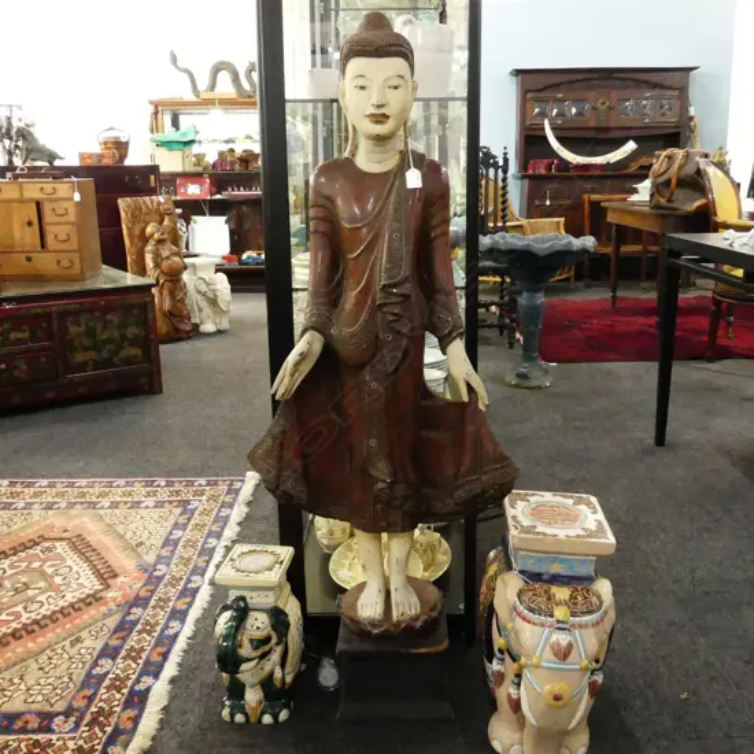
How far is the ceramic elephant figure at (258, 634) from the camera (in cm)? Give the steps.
Edge pixels: (258, 544), (258, 724)
True size ≈ 34.0 cm
Size in the image = 724 - 544 = 180 px
Focal length ≈ 870 px
Depth = focal length * true size / size in the image = 870 * 34.0 / 180 = 164.3 cm
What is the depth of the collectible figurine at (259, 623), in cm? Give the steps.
Edge pixels: (258, 545), (258, 723)
True size ≈ 33.7 cm
Size in the image = 723 - 545 = 178 px
Depth = focal length * true size / size in the image = 870 * 33.7 / 178 = 164.7 cm
